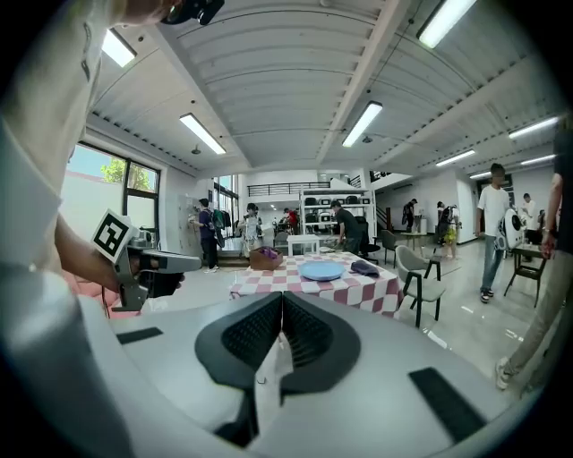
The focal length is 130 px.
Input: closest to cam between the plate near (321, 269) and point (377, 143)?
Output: The plate near (321, 269) is closer to the camera.
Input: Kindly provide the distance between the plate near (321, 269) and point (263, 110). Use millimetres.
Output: 2453 mm or so.
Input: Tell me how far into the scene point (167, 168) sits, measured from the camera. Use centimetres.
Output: 263.9 cm.
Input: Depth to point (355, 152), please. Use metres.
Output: Approximately 3.178 m.
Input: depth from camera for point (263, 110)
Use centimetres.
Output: 179.9 cm.
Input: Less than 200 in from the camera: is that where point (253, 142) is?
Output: Yes
